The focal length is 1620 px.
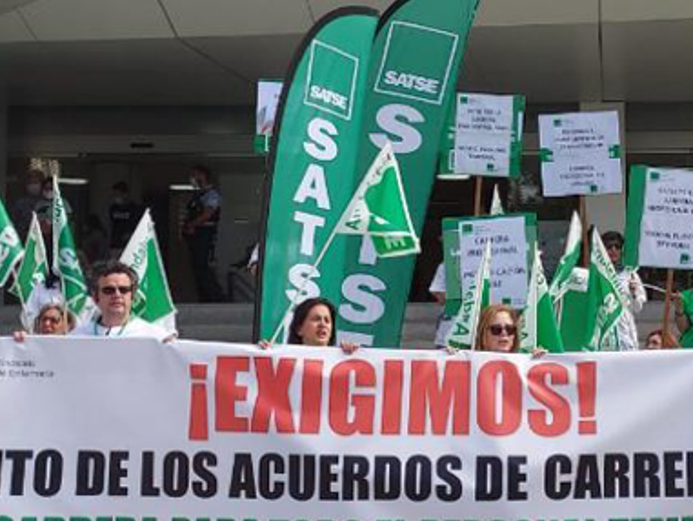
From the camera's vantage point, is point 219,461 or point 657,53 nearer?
point 219,461

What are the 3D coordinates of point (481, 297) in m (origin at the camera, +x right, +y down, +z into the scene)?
(0.75, 0.21, 8.96)

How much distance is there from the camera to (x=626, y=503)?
720 centimetres

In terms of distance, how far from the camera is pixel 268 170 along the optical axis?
9.54 meters

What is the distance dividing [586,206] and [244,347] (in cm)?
1189

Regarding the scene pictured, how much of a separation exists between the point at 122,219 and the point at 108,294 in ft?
39.2

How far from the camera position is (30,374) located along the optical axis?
749 centimetres

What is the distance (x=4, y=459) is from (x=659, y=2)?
9237mm

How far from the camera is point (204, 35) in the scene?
16.0 metres

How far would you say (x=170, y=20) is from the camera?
15727 millimetres

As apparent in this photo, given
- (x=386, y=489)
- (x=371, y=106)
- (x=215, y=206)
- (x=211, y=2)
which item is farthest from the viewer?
(x=215, y=206)

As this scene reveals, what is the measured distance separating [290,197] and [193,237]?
29.7 feet

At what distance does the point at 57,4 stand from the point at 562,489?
9.65m

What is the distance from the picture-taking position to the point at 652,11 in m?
15.0

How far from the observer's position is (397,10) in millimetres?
10358

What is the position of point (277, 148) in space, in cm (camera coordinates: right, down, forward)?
(-40, -65, 951)

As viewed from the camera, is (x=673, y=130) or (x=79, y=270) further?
(x=673, y=130)

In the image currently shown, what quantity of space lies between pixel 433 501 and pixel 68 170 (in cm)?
1417

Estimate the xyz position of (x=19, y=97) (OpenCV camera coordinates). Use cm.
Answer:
(-387, -193, 1956)

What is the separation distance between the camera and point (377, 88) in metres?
10.2

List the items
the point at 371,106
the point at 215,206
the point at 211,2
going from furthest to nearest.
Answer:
the point at 215,206 > the point at 211,2 > the point at 371,106

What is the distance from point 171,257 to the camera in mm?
21699

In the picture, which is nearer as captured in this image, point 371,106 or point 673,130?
point 371,106
